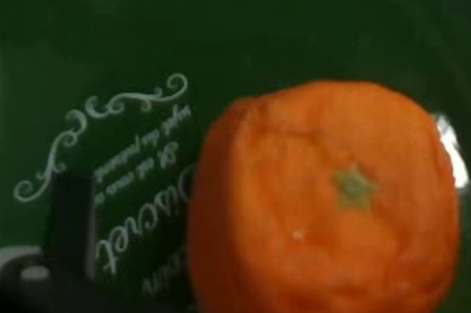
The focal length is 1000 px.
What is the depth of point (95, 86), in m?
0.260
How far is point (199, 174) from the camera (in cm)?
22.9
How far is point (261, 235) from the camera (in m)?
0.199
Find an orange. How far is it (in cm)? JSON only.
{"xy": [322, 211], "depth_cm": 20.0}
